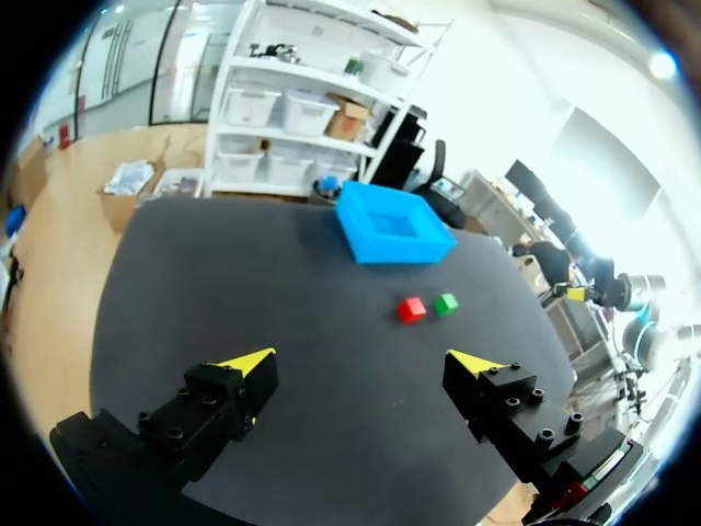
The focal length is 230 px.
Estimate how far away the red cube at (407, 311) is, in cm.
38.3
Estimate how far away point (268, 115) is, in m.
1.01
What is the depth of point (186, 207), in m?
0.31
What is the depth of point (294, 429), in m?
0.20
